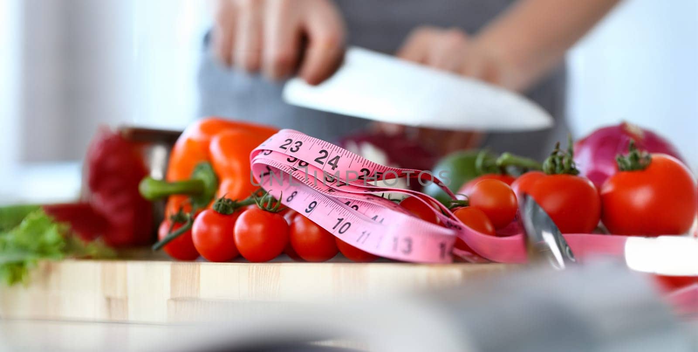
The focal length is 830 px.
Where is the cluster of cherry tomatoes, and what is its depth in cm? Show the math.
Pixel: (254, 235)
Edge pixels: (160, 229), (375, 256)
Size in pixels = sqrt((375 - 160)^2 + (256 - 229)^2) = 217 px
Real size: about 12.4 cm
Distance from the camera = focal length * real size / size in pixels = 830 * 12.4 / 217 = 47.4 cm
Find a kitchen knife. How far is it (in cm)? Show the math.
Pixel: (415, 97)
Edge pixels: (289, 80), (551, 118)
Size in pixels = sqrt((551 - 289)^2 + (118 - 80)^2) = 265 px
Real size: about 23.4 cm
Distance from the camera = focal length * real size / size in pixels = 830 * 23.4 / 265 = 73.3 cm
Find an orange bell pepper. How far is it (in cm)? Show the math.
Pixel: (209, 165)
Edge pixels: (148, 198), (267, 125)
Size in pixels = sqrt((267 - 148)^2 + (198 - 125)^2) = 140 px
Real size: about 9.9 cm
Distance from the camera = focal length * real size / size in pixels = 830 * 9.9 / 140 = 58.7 cm
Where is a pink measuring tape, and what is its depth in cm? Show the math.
Pixel: (375, 215)
Edge pixels: (253, 163), (621, 255)
Size in pixels = sqrt((621 - 253)^2 + (255 - 163)^2) = 379 px
Real size: about 20.9 cm
Distance from the camera = focal length * real size / size in pixels = 830 * 20.9 / 379 = 45.8 cm
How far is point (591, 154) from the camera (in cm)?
58.5
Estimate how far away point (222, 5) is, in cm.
88.5
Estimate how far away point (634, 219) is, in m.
0.493
